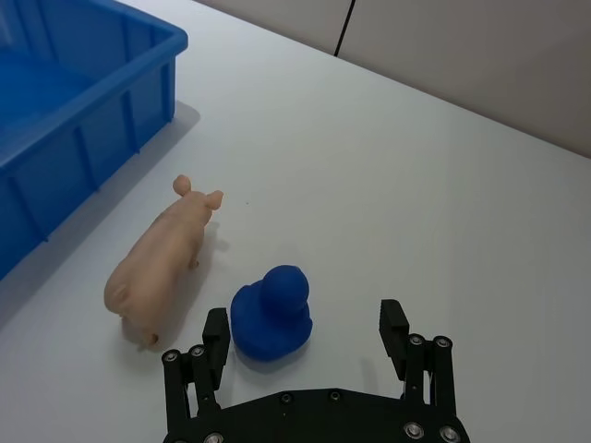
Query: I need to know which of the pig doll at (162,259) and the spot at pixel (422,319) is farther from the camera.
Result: The spot at pixel (422,319)
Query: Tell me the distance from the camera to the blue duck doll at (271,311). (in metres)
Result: Around 0.185 meters
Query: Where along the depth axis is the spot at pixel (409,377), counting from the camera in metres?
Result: Around 0.138 meters
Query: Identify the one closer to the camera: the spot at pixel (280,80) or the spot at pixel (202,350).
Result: The spot at pixel (202,350)
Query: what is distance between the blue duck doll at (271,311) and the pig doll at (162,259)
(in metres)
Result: Around 0.060 meters
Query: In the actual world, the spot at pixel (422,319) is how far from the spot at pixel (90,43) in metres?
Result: Around 0.335 meters
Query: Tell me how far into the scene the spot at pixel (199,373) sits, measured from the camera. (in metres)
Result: Around 0.140 meters
